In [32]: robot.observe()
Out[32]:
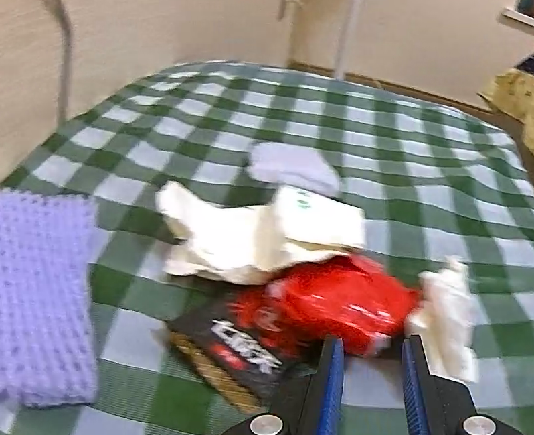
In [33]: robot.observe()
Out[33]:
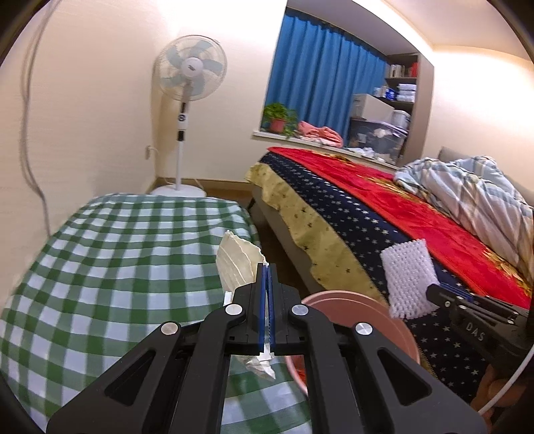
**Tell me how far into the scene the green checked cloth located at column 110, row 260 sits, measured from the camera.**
28.9 centimetres

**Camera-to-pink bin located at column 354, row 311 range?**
35.5 centimetres

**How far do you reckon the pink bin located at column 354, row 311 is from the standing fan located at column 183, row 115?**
132.8 centimetres

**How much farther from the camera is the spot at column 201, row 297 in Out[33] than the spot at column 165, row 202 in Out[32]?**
4.4 centimetres

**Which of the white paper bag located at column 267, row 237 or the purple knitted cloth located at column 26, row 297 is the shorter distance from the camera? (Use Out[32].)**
the purple knitted cloth

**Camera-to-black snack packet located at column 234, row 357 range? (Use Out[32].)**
18.6 centimetres

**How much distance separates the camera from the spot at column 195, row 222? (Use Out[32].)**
24.0 centimetres

